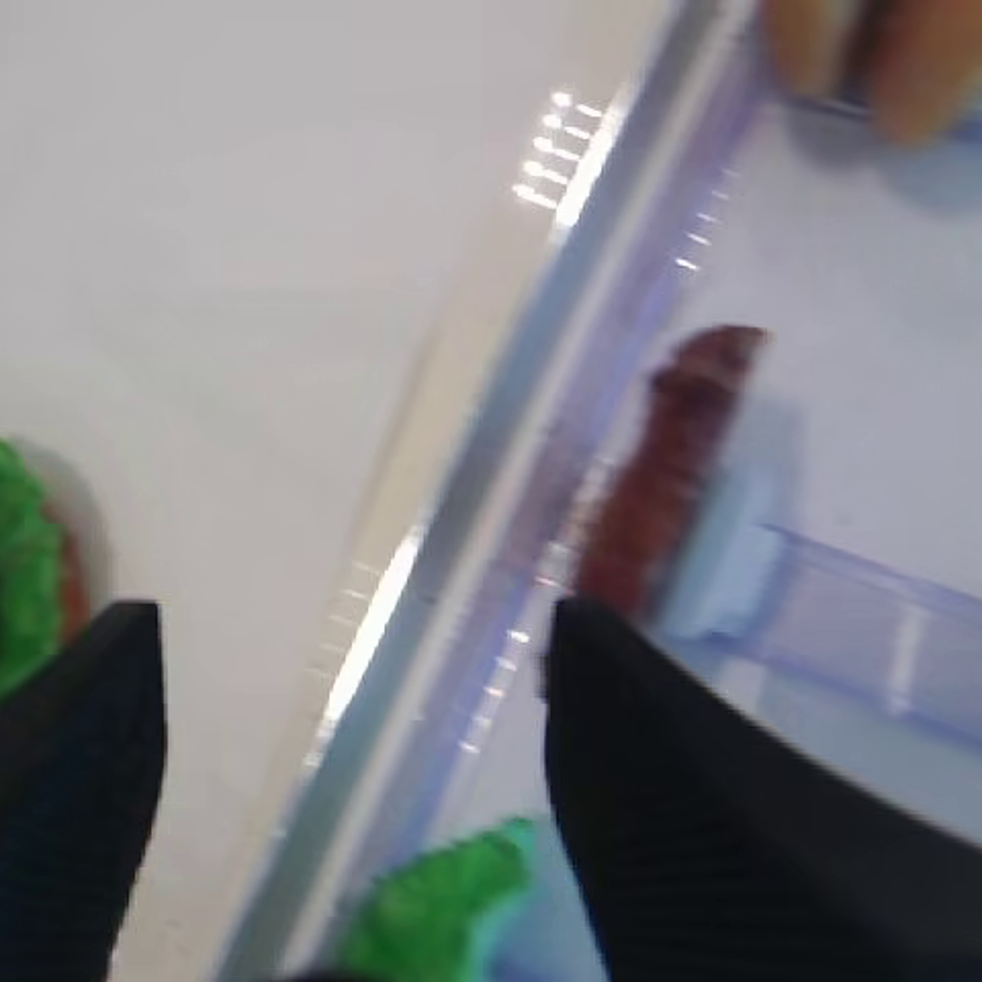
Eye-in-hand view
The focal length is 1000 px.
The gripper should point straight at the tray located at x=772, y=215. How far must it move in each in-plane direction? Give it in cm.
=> 11.2 centimeters right and 3.0 centimeters up
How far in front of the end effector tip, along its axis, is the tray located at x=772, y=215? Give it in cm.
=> 16.9 centimeters
